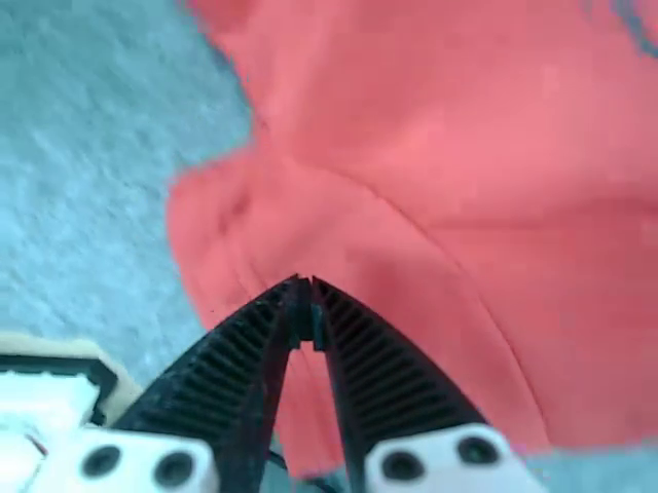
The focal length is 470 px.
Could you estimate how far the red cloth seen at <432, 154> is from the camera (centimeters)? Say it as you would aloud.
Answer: Thirteen centimetres
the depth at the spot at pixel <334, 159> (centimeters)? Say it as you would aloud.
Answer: Fourteen centimetres
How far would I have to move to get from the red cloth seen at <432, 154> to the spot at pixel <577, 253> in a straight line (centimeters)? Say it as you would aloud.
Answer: Six centimetres
